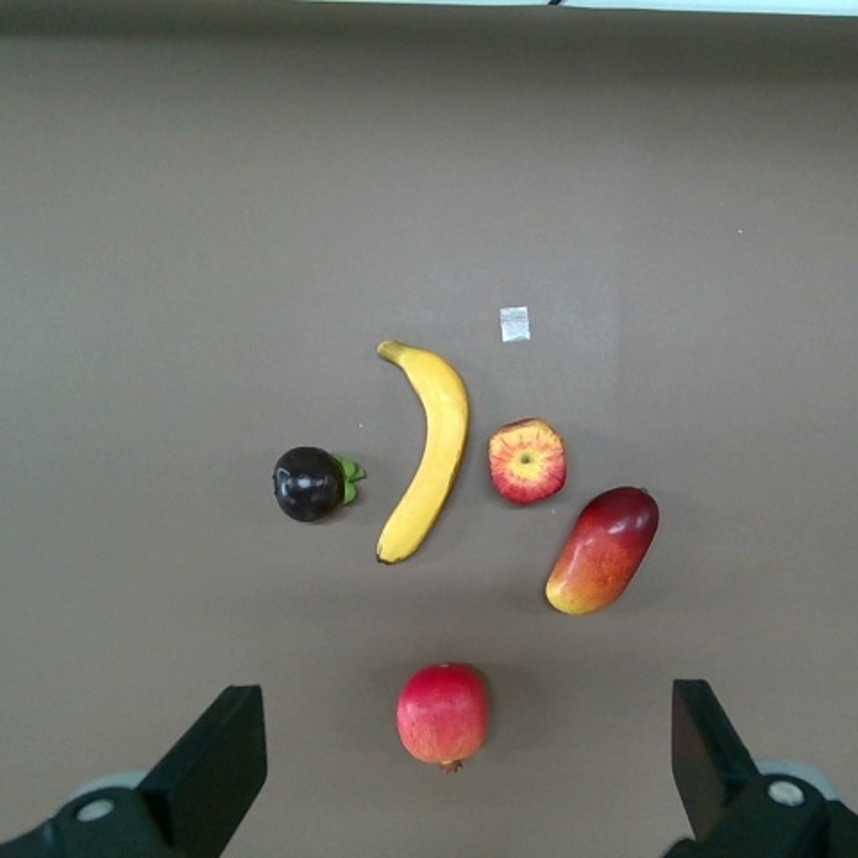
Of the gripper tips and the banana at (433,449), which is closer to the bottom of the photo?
The gripper tips are closer to the bottom edge than the banana at (433,449).
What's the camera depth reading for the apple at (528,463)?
Its depth is about 55.3 centimetres.
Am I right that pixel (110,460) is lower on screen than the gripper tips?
No.
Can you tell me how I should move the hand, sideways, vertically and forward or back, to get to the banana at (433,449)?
5.9 centimetres to the left, 1.5 centimetres up and 41.4 centimetres forward in the hand's frame.
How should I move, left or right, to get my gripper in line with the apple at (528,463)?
Right.
